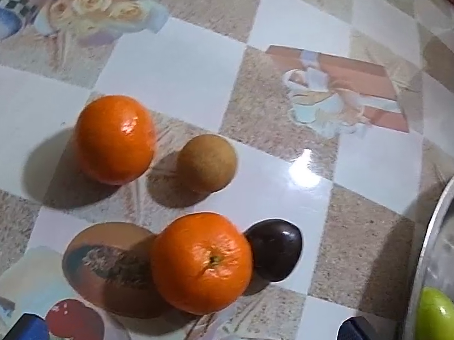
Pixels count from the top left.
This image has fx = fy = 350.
range the brown round fruit at pixel (207,160) to the orange at pixel (201,259) = 43 mm.
the orange at pixel (201,259)_width = 38 mm.
the brown round fruit at pixel (207,160) depth from viewpoint = 143 mm.
